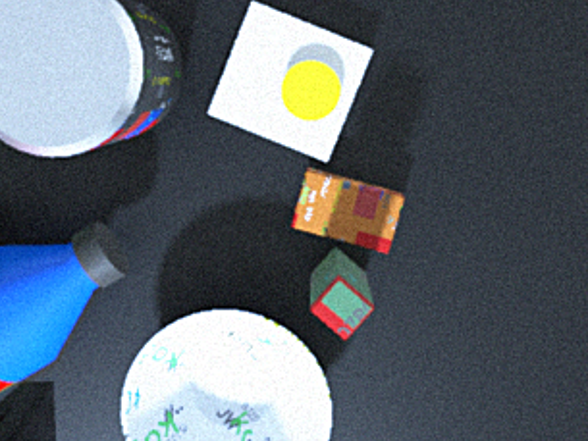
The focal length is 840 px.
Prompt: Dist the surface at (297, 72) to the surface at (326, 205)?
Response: ~7 cm

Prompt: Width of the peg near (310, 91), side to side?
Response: ~3 cm

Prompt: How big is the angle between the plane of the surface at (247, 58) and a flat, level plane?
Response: ~0 degrees

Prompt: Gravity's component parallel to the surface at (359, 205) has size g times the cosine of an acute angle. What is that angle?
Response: ~90 degrees

